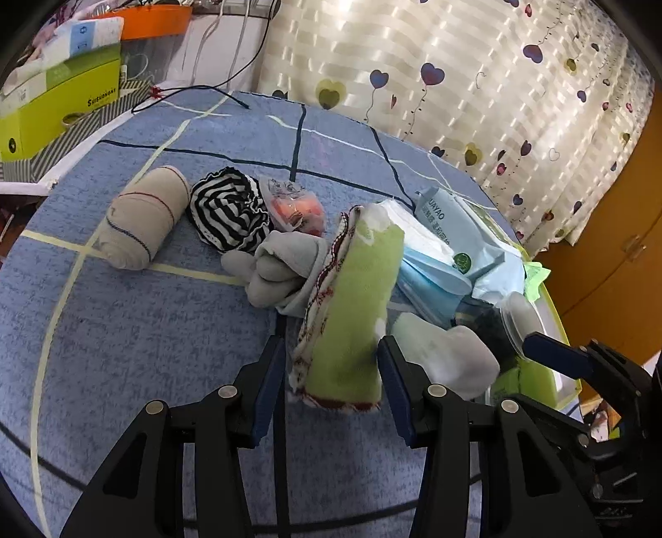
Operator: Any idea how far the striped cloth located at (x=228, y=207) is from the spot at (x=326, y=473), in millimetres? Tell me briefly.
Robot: Somewhere around 192 mm.
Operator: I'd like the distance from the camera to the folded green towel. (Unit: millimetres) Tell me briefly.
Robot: Depth: 118 mm.
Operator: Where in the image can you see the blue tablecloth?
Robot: (x=137, y=331)
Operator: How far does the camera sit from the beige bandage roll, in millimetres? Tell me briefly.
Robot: Somewhere near 127 mm.
